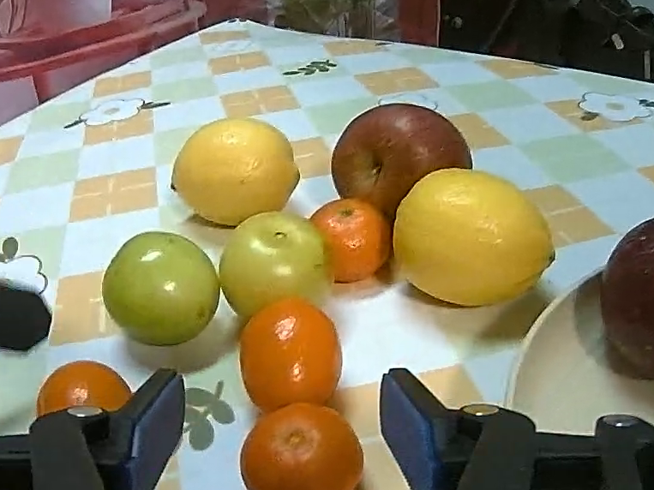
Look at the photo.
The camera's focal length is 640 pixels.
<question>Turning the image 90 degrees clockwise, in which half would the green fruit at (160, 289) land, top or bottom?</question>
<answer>top</answer>
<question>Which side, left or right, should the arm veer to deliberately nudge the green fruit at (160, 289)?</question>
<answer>left</answer>
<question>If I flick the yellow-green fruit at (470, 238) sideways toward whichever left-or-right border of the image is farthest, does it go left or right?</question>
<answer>left</answer>
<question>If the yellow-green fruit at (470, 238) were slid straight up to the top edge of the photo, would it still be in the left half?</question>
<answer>no</answer>
